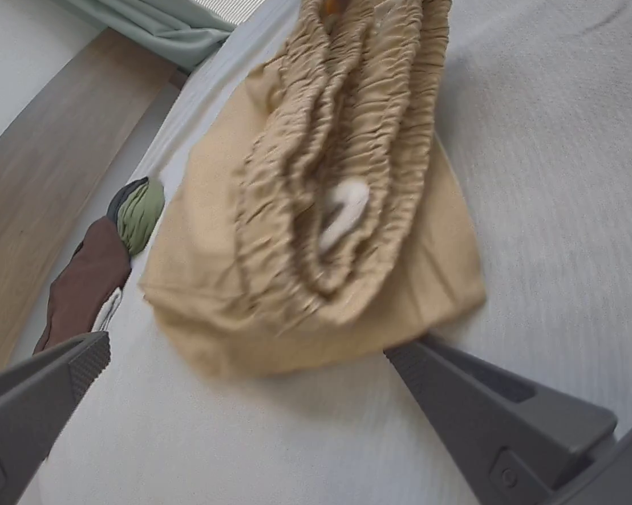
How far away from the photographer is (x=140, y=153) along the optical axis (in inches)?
36.77

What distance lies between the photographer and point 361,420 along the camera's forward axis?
3.83 inches

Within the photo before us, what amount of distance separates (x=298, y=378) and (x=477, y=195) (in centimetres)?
9.6

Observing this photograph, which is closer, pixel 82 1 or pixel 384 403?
pixel 384 403

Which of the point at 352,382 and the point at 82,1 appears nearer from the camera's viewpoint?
the point at 352,382

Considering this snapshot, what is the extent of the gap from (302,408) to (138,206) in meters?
0.40

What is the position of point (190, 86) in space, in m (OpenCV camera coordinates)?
(-0.441, -0.599, 0.891)

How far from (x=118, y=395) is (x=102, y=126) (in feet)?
3.35

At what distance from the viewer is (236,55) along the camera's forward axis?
22.16 inches

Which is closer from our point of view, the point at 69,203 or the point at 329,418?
the point at 329,418

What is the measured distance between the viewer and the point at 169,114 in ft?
2.96

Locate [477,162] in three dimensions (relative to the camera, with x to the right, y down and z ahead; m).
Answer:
(0.059, -0.029, 0.100)

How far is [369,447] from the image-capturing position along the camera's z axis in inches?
3.59

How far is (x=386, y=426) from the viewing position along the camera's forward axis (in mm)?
91

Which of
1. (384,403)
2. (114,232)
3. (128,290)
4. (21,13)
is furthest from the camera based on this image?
(21,13)

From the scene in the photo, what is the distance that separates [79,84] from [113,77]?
0.15 meters

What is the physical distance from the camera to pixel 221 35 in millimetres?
901

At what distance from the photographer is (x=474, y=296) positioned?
84mm

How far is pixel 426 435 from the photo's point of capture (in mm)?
82

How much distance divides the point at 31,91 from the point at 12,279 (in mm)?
693

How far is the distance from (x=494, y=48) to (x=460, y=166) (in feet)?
0.20

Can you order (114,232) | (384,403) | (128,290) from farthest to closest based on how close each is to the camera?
(114,232) → (128,290) → (384,403)

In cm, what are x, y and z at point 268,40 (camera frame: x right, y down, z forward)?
(-6.3, -34.4, 39.9)
